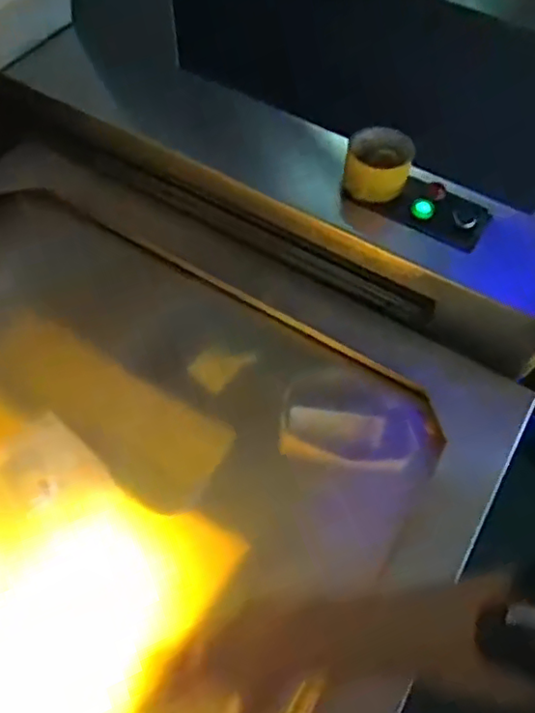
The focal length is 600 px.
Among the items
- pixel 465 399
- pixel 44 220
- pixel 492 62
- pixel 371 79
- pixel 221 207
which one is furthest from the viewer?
pixel 371 79

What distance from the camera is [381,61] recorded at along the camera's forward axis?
137.4 cm

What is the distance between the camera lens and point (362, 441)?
0.884 meters

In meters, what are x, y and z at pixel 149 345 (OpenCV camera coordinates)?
(-0.200, -0.019, 1.029)

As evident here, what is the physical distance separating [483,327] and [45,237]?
27.26 inches

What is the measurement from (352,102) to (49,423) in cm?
106.4

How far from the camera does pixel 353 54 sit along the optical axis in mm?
1393

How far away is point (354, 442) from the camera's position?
0.885m

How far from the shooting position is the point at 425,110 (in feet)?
4.582

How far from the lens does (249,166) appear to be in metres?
1.028

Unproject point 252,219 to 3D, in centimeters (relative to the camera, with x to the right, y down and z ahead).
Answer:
(-2.1, -19.4, 85.3)

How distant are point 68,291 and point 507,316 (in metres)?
0.682

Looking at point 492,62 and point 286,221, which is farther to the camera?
point 492,62

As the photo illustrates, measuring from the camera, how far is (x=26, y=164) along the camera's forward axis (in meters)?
0.971

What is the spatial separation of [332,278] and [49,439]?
47.8cm

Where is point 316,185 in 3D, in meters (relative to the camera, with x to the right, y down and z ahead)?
(0.081, -0.286, 0.997)

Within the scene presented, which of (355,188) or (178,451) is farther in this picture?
(178,451)

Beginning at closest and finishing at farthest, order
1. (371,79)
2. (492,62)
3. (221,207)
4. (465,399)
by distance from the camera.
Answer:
(465,399), (221,207), (492,62), (371,79)

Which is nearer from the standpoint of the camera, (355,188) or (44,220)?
(355,188)

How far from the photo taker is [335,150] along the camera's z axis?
0.955 m

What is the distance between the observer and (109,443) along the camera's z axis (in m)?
0.889

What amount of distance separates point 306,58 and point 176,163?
798mm

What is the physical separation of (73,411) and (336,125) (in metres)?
1.025
